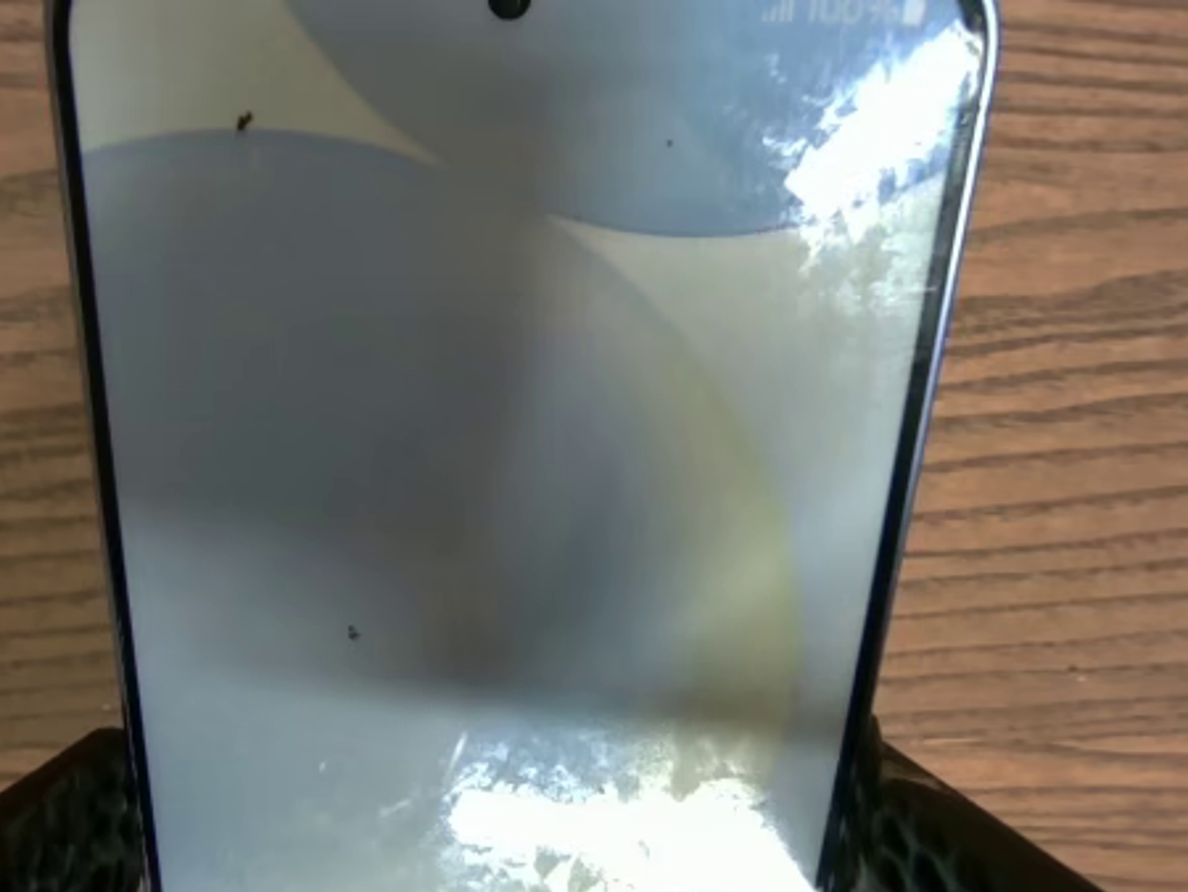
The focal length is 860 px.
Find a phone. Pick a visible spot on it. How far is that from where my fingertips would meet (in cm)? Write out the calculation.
Where the fingertips would meet: pixel (496, 780), depth ≈ 9.5 cm
Phone: pixel (516, 249), depth ≈ 7.0 cm
Forward = object depth − fingertip depth = 7.0 − 9.5 = -2.5 cm
Right of the fingertips ≈ 0.2 cm
Down from the fingertips ≈ -5.2 cm
Total distance = √(forward² + right² + down²) = √((-2.5)² + 0.2² + (-5.2)²) = 5.8 cm
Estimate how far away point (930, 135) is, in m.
0.067
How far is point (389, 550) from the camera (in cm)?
7.9
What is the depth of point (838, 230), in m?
0.069
